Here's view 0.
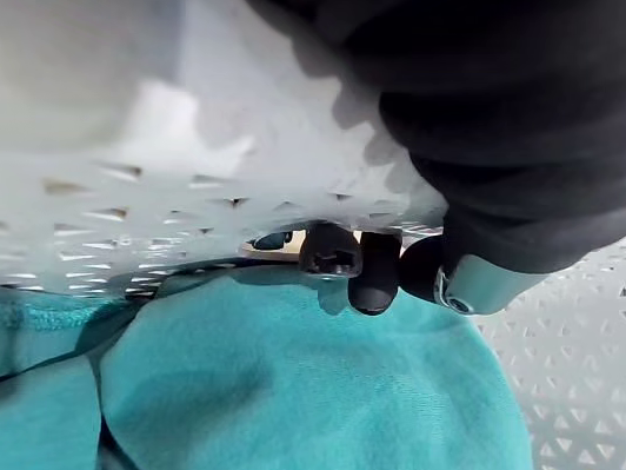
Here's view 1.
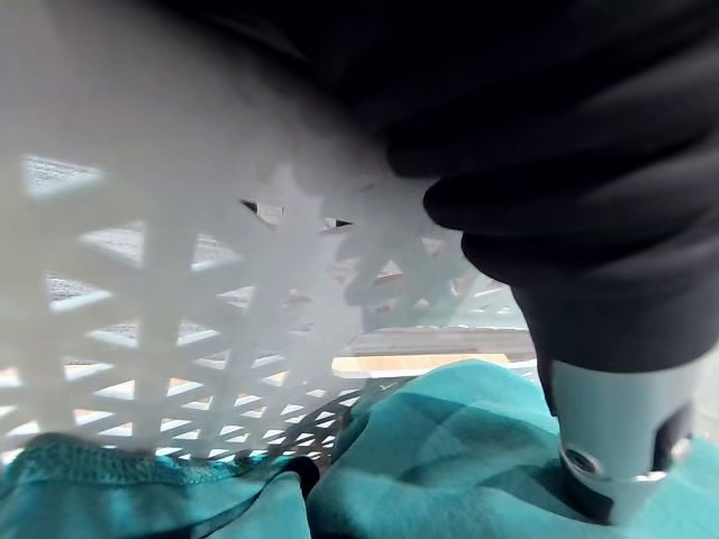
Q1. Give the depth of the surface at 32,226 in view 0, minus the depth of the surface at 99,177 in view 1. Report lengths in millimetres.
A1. 39 mm

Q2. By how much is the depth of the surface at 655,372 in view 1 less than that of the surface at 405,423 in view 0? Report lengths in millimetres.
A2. 52 mm

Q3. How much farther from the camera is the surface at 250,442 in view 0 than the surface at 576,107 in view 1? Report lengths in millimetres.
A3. 55 mm

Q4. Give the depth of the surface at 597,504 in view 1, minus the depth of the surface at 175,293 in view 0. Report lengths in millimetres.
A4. -55 mm

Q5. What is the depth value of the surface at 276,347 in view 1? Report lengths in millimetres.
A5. 90 mm

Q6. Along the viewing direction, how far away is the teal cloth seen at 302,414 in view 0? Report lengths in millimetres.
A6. 100 mm

